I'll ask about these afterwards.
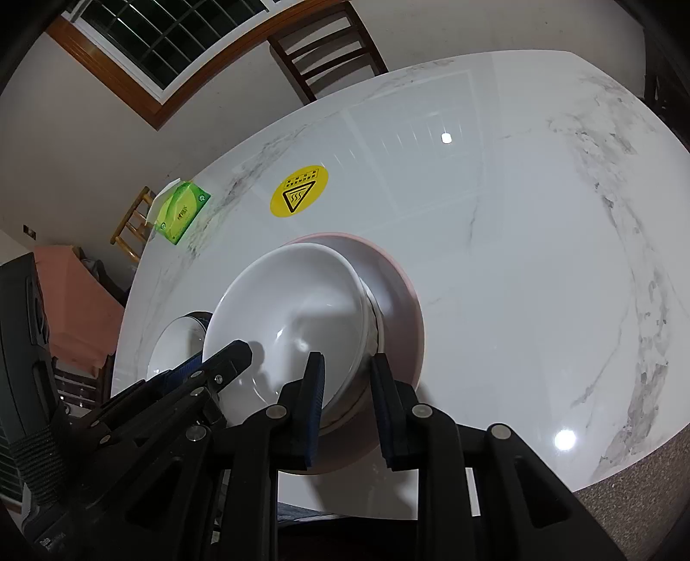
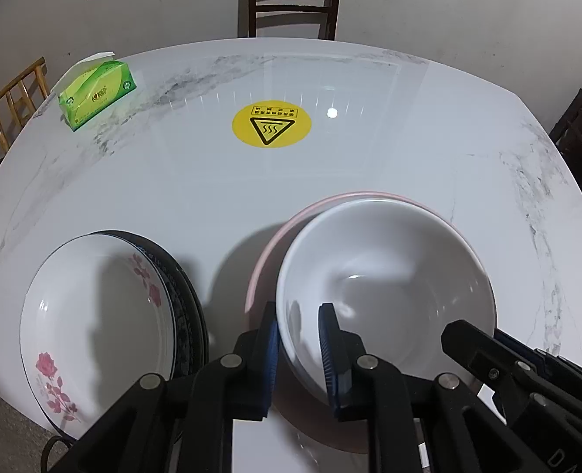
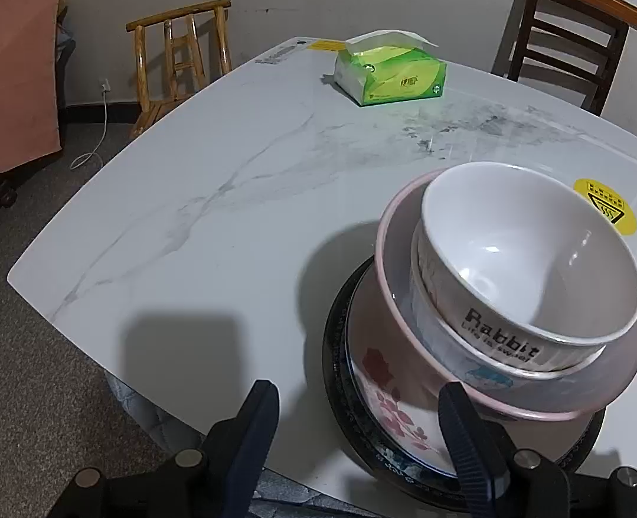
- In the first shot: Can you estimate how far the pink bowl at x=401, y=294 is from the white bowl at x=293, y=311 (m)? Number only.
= 0.082
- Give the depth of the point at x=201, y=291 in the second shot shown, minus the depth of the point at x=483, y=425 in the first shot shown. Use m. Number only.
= 0.058
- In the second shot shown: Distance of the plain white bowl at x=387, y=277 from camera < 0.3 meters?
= Yes
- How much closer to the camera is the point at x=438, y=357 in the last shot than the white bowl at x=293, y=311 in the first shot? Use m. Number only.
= 0.041
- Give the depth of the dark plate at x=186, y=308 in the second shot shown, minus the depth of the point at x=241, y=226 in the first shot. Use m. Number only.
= -0.208
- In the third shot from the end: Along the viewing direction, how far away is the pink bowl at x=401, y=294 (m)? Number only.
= 0.136
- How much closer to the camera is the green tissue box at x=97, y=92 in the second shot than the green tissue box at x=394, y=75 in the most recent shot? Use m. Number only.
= 0.128
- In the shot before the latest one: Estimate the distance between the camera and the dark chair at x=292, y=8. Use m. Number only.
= 0.742
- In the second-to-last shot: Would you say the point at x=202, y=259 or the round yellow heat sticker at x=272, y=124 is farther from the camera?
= round yellow heat sticker at x=272, y=124
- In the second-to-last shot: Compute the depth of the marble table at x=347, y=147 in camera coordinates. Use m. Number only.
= 0.297
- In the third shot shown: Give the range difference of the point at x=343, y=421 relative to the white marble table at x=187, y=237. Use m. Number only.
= -0.137
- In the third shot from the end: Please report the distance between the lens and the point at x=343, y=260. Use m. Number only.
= 0.136
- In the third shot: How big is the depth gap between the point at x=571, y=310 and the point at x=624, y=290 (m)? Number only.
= 0.031
